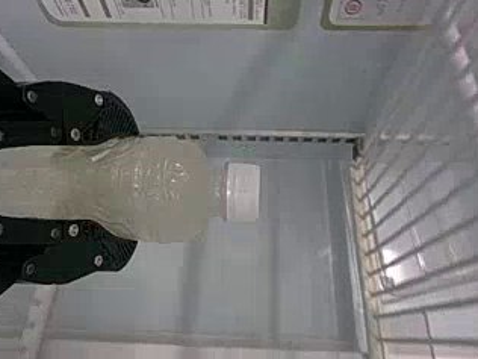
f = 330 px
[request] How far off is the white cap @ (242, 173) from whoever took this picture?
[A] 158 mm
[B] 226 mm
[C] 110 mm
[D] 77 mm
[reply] A
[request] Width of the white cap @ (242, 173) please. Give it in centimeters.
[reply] 1.5 cm
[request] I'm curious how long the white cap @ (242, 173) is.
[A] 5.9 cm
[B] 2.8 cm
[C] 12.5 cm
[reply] B
